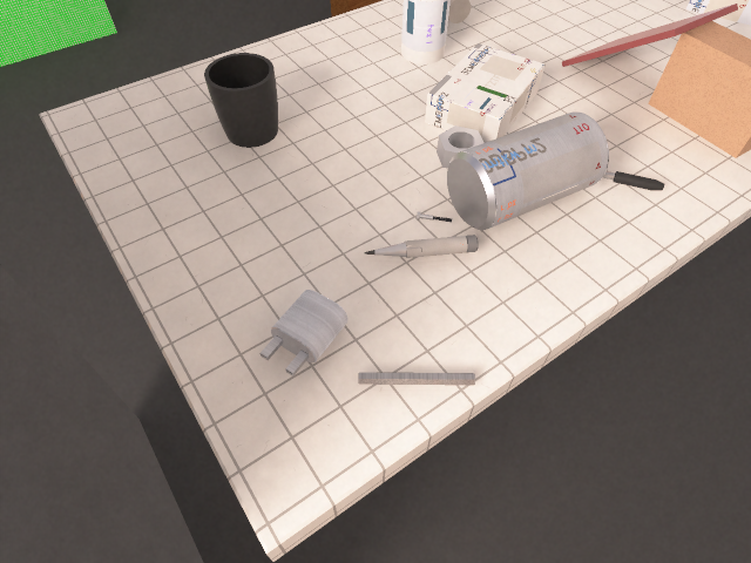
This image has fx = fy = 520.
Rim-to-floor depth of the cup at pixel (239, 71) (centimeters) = 6
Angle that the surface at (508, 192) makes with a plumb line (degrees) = 31
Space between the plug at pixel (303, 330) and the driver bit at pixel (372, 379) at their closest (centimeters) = 3
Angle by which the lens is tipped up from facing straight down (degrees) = 37
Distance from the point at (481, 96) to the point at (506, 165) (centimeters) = 14
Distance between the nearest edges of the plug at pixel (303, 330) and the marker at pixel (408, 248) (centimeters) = 6
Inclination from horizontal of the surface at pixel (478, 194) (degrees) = 90
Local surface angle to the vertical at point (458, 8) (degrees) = 0
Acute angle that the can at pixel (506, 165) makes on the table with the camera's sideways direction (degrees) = 28
